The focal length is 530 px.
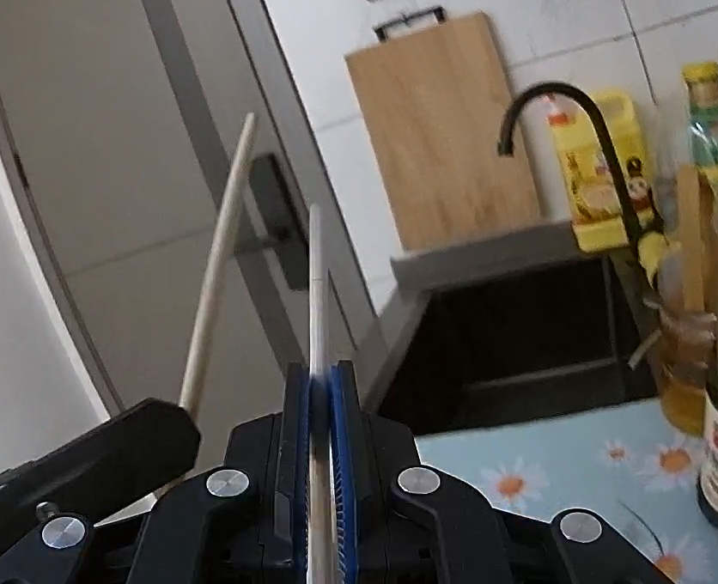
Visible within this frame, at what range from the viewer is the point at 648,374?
45.5cm

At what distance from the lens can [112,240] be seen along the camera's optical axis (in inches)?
46.89

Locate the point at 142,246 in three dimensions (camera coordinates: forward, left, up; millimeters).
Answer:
(1168, 504, 101)

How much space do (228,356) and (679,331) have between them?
103.3 cm

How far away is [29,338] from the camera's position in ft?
4.246

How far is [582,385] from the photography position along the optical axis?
785 mm

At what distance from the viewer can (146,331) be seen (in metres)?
1.269

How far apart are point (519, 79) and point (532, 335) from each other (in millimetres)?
415

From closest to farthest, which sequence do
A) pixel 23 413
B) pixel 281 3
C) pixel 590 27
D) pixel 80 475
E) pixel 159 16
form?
pixel 80 475
pixel 590 27
pixel 281 3
pixel 159 16
pixel 23 413

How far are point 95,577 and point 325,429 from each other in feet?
0.203

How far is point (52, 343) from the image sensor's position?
1.367 m

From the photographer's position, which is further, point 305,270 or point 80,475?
point 305,270

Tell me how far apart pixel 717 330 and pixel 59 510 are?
28.6cm

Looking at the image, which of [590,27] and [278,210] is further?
[278,210]

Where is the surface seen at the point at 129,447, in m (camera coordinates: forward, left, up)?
(0.107, 0.050, -0.036)

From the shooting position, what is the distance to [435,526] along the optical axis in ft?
0.243

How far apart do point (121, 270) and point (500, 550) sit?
1304mm

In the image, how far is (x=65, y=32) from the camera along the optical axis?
39.60 inches

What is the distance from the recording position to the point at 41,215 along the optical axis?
4.078 feet

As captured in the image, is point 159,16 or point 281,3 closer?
point 281,3

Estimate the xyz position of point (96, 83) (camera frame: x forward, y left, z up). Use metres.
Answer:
(1.038, 0.595, 0.471)

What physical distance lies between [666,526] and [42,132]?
1434mm

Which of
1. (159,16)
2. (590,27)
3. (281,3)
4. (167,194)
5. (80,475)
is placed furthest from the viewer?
(167,194)
